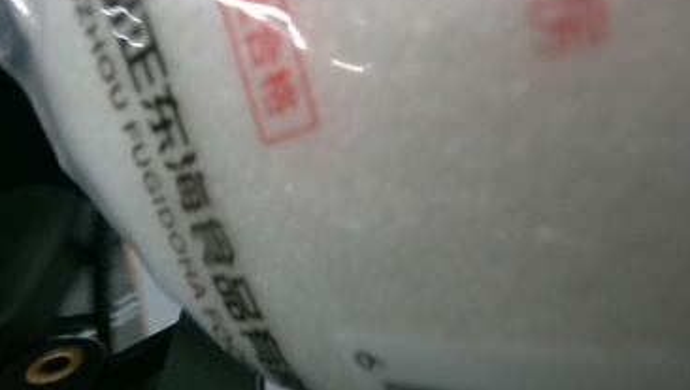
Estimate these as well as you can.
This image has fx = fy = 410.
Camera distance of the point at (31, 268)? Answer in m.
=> 0.152 m
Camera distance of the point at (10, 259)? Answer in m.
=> 0.156 m
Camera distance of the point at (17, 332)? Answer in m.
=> 0.138 m
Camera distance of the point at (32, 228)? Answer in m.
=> 0.169 m
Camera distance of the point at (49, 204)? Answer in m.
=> 0.181 m
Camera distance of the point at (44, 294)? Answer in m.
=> 0.150 m
